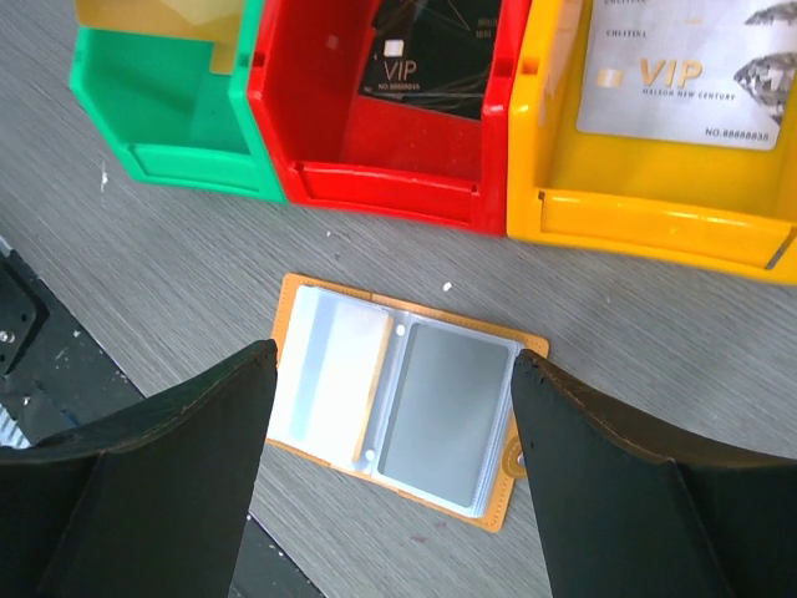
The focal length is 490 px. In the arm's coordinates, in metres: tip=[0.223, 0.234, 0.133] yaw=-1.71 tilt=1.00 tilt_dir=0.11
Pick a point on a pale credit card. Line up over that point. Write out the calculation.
Pale credit card: at (690, 84)
Where the gripper would land: (472, 350)
Offset right in the picture ≈ 0.104 m
Offset up in the picture ≈ 0.123 m
Picture right, in the arm's axes = (cos(yaw), sin(yaw)) = (cos(-1.71), sin(-1.71)) = (-0.139, -0.990)
Picture up, in the arm's axes = (-sin(yaw), cos(yaw)) = (0.990, -0.139)
Move = offset right × picture right + offset up × picture up = 0.104 × (-0.139, -0.990) + 0.123 × (0.990, -0.139) = (0.107, -0.120) m
New position = tip + move = (0.223, 0.234) + (0.107, -0.120) = (0.330, 0.114) m
Distance to move = √(0.107² + (-0.120)²) = 0.161 m
Already lined up (within 0.02 m)? 0.161 ≥ 0.02, so no
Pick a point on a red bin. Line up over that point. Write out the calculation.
Red bin: at (346, 150)
Where the gripper would land: (472, 350)
Offset right in the picture ≈ -0.073 m
Offset up in the picture ≈ 0.115 m
Picture right, in the arm's axes = (cos(yaw), sin(yaw)) = (cos(-1.71), sin(-1.71)) = (-0.139, -0.990)
Picture up, in the arm's axes = (-sin(yaw), cos(yaw)) = (0.990, -0.139)
Move = offset right × picture right + offset up × picture up = -0.073 × (-0.139, -0.990) + 0.115 × (0.990, -0.139) = (0.124, 0.056) m
New position = tip + move = (0.223, 0.234) + (0.124, 0.056) = (0.347, 0.290) m
Distance to move = √(0.124² + 0.056²) = 0.136 m
Already lined up (within 0.02 m)? 0.136 ≥ 0.02, so no
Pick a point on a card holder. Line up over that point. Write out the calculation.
Card holder: at (394, 386)
Where the gripper would land: (472, 350)
Offset right in the picture ≈ -0.043 m
Offset up in the picture ≈ -0.021 m
Picture right, in the arm's axes = (cos(yaw), sin(yaw)) = (cos(-1.71), sin(-1.71)) = (-0.139, -0.990)
Picture up, in the arm's axes = (-sin(yaw), cos(yaw)) = (0.990, -0.139)
Move = offset right × picture right + offset up × picture up = -0.043 × (-0.139, -0.990) + (-0.021) × (0.990, -0.139) = (-0.015, 0.045) m
New position = tip + move = (0.223, 0.234) + (-0.015, 0.045) = (0.208, 0.279) m
Distance to move = √((-0.015)² + 0.045²) = 0.047 m
Already lined up (within 0.02 m)? 0.047 ≥ 0.02, so no
